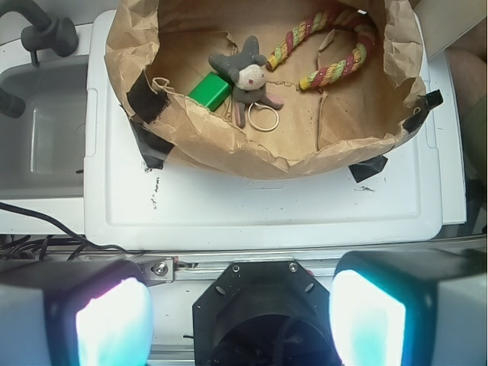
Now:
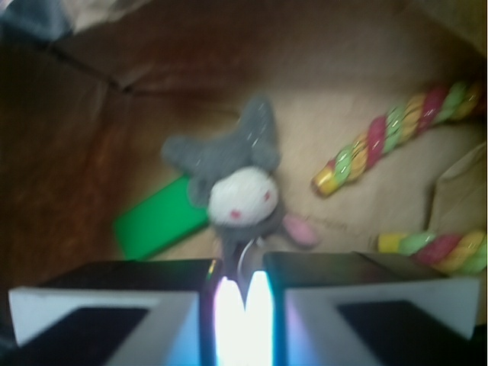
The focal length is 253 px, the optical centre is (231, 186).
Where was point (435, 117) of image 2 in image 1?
[311, 27]
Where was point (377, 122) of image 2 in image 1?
[289, 34]
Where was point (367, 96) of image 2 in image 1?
[282, 24]
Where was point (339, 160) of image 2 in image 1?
[276, 51]
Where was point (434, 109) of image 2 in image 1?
[310, 24]
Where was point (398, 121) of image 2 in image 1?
[296, 31]
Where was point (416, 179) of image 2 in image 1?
[309, 57]
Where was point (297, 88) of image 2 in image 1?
[251, 23]
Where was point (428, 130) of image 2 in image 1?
[310, 36]
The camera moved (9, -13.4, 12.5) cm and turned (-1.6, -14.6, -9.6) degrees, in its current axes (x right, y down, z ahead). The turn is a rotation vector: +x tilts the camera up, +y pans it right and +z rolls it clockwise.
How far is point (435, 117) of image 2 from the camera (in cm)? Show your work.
Match in image 1: (311, 27)
Lens distortion: too large to triangulate
Depth by eye ~ 11.5 cm
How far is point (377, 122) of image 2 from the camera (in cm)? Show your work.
Match in image 1: (289, 34)
Lens distortion: too large to triangulate
Depth by eye ~ 12.4 cm
